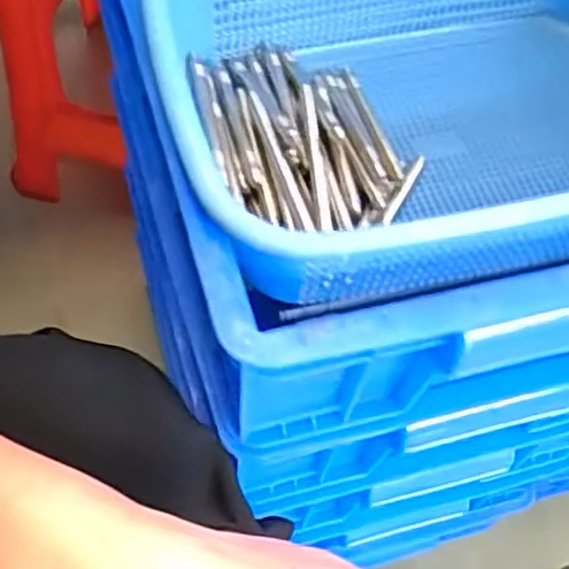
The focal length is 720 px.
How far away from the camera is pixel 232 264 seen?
282 millimetres

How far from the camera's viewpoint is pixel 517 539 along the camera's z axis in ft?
2.474

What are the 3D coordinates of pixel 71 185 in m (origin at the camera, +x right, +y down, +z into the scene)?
(-0.275, -0.122, 0.942)

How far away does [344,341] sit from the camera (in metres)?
0.273

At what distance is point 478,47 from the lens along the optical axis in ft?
1.489

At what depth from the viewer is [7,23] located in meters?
0.787

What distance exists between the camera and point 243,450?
0.352 m

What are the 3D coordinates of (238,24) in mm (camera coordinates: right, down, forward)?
(-26, -138, 413)

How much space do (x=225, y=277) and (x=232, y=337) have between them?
0.025 meters

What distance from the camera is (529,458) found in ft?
1.854

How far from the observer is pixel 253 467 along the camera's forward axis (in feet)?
1.182

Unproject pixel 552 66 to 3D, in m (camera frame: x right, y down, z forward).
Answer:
(0.154, -0.123, 0.444)

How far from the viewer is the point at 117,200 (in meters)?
0.914
